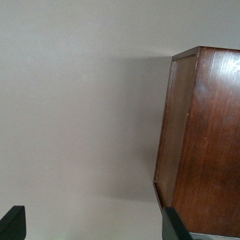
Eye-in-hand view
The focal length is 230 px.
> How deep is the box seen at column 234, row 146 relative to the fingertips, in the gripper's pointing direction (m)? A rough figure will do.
0.25
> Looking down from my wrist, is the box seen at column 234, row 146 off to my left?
no
